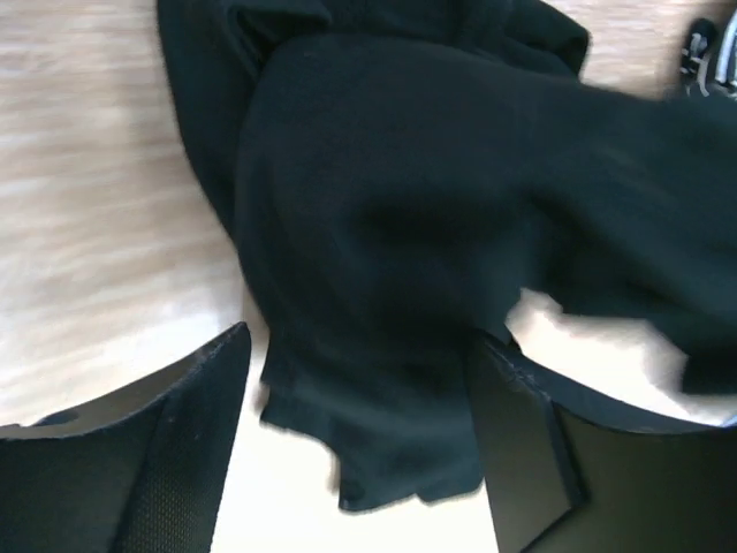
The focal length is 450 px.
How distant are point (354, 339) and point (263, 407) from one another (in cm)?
8.5

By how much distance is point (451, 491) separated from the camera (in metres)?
0.238

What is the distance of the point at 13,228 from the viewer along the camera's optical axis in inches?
5.61

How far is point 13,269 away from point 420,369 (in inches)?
5.40

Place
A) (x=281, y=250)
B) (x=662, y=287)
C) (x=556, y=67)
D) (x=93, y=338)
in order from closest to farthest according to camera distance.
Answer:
(x=662, y=287) < (x=281, y=250) < (x=93, y=338) < (x=556, y=67)

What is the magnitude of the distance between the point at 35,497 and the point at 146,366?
13.3 centimetres

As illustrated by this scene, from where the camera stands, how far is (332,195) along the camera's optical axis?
128mm

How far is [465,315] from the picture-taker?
13.4 cm

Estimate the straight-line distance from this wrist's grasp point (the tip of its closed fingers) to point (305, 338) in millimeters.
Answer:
22

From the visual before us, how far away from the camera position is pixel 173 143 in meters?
0.157

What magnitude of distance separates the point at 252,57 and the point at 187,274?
8.2 centimetres

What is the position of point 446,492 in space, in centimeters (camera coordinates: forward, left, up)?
(23.7, -4.0, -11.3)

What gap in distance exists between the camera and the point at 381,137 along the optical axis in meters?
0.125

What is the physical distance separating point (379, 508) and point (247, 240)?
17.1cm

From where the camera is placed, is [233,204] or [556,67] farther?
[556,67]

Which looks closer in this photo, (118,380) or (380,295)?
(380,295)

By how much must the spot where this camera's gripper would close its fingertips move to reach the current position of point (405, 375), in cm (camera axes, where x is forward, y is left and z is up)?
(0.3, -1.6, -1.4)

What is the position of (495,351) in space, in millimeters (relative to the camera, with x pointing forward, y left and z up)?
(117, -33, -19)

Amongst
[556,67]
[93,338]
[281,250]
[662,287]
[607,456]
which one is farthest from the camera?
[556,67]

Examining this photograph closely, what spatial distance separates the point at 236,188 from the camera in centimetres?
14.5

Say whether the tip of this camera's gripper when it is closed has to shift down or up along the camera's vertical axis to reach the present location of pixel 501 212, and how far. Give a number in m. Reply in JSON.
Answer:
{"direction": "up", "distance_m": 0.036}

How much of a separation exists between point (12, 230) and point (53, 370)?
0.168 feet

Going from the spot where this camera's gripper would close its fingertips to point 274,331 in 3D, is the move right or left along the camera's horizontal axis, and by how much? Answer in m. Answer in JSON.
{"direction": "left", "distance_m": 0.033}

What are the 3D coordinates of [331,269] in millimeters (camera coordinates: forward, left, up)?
(135, 12, 3)

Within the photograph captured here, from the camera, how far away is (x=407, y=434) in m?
0.184

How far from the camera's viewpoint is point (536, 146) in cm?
11.5

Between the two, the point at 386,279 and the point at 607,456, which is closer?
the point at 607,456
